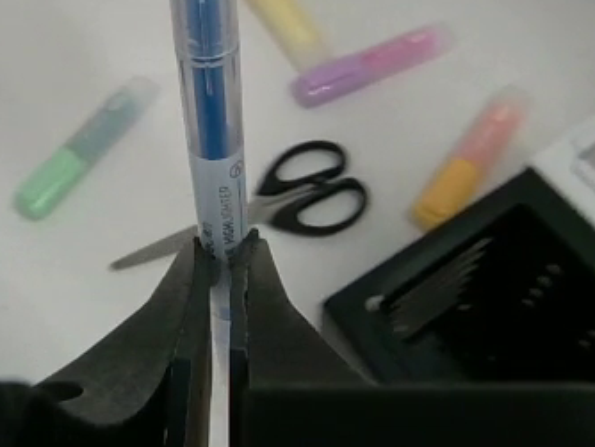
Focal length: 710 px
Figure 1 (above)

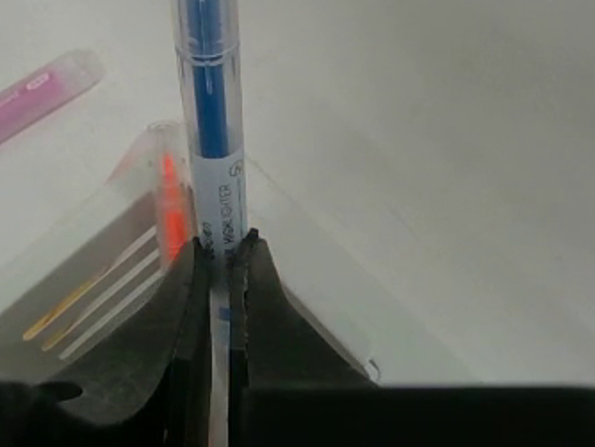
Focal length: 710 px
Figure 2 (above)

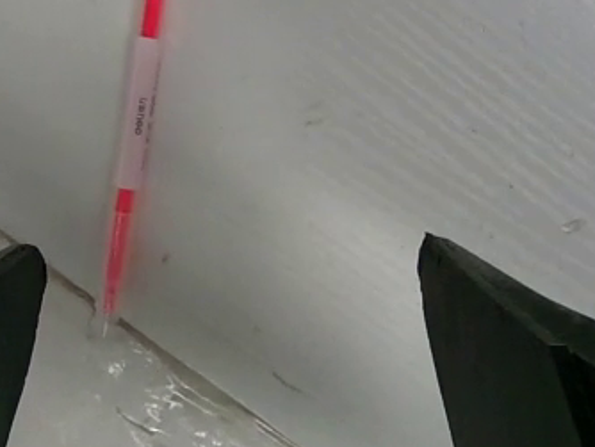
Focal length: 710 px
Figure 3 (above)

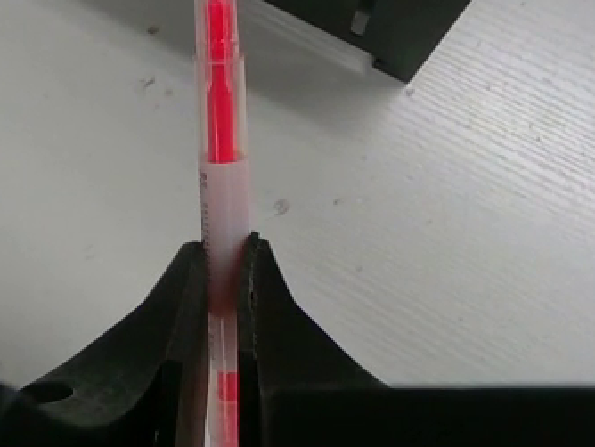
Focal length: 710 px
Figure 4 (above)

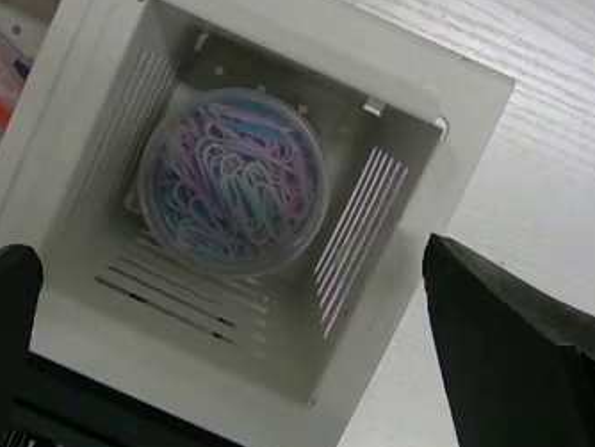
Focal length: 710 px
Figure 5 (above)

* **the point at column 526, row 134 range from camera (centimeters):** 29
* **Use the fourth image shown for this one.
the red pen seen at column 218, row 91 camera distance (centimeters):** 13
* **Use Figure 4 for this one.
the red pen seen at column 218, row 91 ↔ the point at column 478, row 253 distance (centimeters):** 23
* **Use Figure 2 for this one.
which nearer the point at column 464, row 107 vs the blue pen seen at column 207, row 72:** blue pen seen at column 207, row 72
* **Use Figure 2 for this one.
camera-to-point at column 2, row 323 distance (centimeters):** 18
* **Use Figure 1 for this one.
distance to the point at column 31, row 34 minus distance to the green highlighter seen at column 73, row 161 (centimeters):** 7
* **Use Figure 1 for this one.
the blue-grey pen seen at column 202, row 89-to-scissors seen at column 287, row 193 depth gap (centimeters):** 32
